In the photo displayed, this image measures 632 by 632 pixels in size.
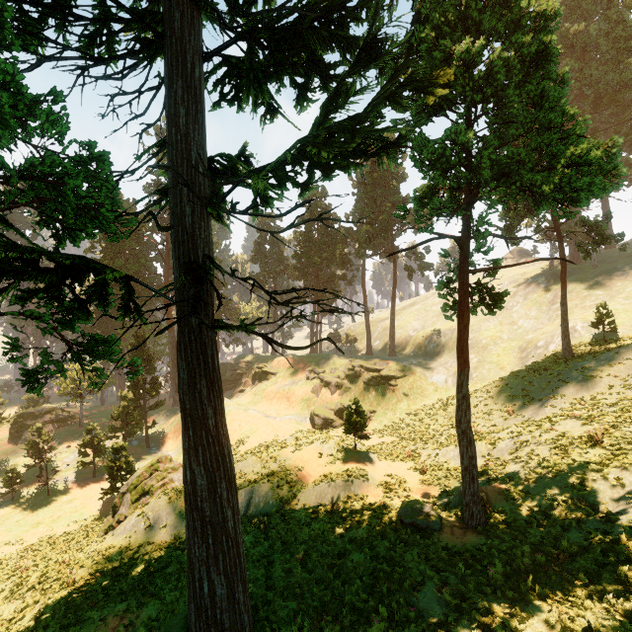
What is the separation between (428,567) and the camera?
1102 cm

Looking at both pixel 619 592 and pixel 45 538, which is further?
pixel 45 538

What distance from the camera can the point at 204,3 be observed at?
36.1 ft

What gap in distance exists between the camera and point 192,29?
1102 cm

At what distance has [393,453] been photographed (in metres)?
23.6

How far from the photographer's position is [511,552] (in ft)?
32.6

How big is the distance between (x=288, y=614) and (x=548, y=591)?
814 cm

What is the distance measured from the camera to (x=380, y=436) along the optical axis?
34.0 m

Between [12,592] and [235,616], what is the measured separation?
16974 millimetres

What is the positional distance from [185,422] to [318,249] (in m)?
45.4

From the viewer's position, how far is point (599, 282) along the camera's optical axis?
41.0m

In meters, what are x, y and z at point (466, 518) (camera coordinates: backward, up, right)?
(-12.67, -8.14, 6.04)

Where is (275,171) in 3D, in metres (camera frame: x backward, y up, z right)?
(-11.89, 5.44, -1.54)

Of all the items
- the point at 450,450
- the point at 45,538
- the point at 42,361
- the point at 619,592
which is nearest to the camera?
the point at 619,592

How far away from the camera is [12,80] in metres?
9.02

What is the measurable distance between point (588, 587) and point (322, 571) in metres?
8.52

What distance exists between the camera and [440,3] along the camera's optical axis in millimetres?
12148

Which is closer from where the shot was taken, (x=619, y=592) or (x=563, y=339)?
(x=619, y=592)

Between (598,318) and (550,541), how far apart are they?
84.0 ft

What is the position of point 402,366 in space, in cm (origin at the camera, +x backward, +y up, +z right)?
(-4225, -680, 1155)

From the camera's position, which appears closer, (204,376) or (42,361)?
(204,376)

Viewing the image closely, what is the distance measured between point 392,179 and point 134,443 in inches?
2150

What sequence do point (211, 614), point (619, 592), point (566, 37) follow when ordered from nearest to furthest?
1. point (619, 592)
2. point (211, 614)
3. point (566, 37)
